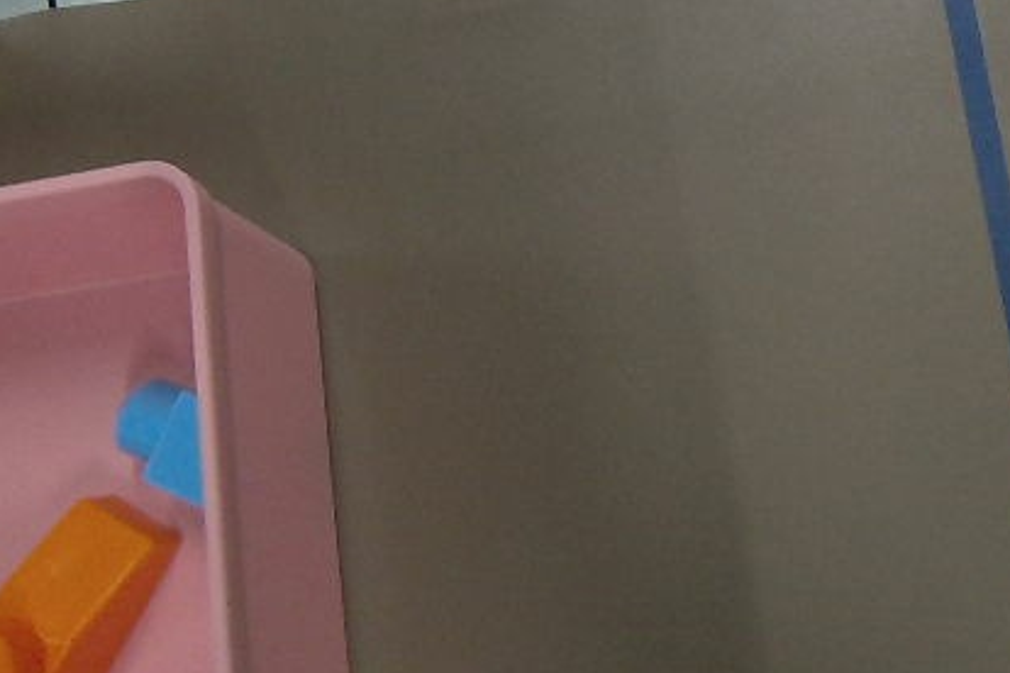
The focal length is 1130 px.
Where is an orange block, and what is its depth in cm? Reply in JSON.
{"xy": [35, 662], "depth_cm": 33.9}
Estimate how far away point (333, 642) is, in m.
0.361
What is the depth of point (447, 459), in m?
0.385
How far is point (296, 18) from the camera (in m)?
0.420
